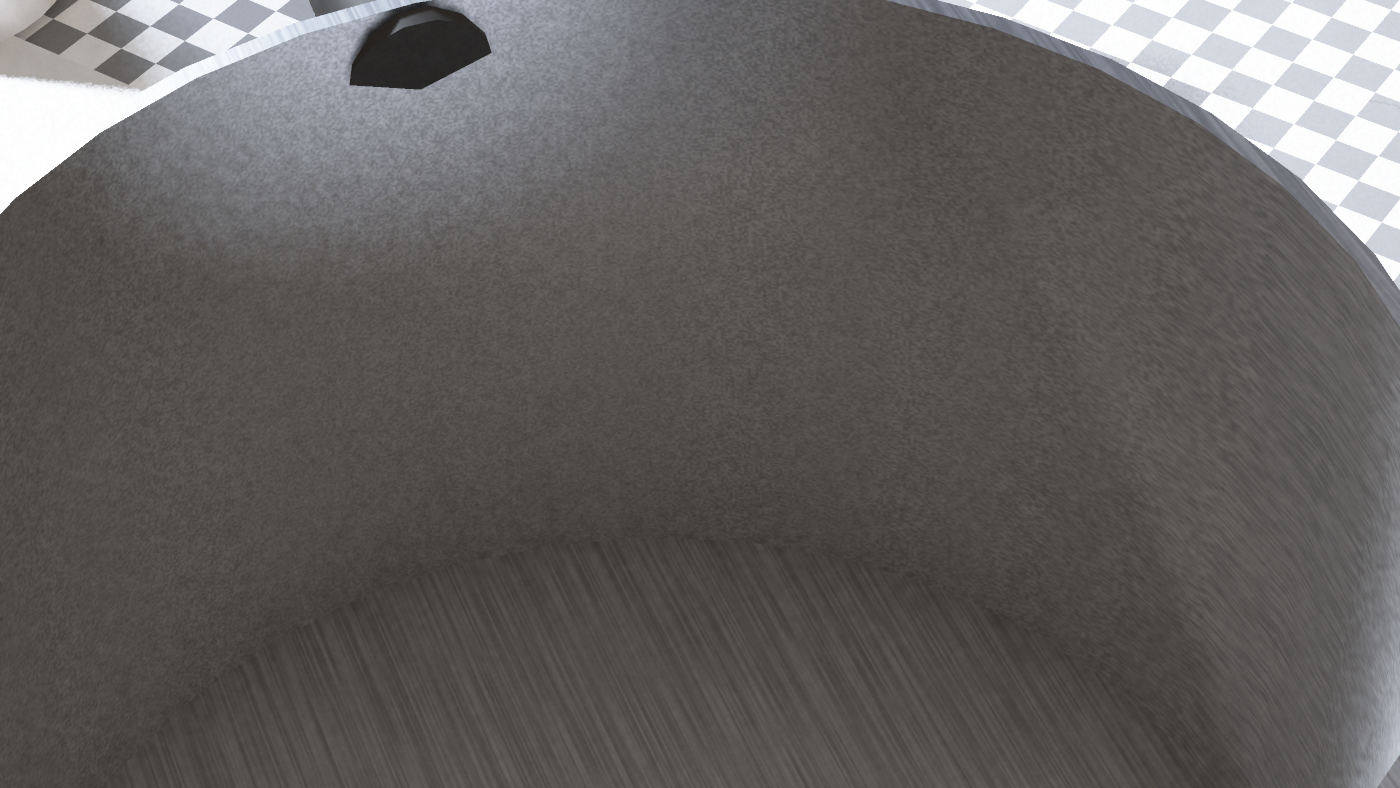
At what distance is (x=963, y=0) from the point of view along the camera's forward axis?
66.7cm

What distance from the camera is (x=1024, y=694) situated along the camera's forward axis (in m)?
0.526

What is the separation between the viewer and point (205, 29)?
2.164 feet

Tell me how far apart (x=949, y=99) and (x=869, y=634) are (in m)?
0.098

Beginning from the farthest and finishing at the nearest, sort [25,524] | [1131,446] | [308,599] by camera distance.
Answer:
[308,599]
[1131,446]
[25,524]

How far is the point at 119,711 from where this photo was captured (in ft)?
1.666

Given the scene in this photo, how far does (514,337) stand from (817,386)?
0.158 ft

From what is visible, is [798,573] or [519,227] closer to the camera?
[519,227]

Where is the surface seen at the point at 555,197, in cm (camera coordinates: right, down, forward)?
(-2.2, -3.0, 50.2)

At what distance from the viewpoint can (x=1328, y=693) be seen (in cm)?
46.5

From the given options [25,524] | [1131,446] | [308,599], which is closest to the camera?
[25,524]

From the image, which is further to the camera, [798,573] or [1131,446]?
[798,573]

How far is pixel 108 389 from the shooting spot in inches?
18.68

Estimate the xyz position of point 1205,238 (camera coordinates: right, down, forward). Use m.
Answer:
(0.070, -0.022, 0.462)

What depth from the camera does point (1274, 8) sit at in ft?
2.185

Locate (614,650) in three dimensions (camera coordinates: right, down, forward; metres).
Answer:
(-0.014, 0.041, 0.532)

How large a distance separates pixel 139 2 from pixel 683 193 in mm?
202

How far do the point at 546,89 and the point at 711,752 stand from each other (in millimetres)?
107

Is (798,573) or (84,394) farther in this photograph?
(798,573)

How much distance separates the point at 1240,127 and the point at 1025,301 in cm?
15.7

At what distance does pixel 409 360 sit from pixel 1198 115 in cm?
13.2

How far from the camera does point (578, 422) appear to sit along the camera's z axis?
532 millimetres

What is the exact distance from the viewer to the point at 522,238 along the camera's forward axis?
1.659ft
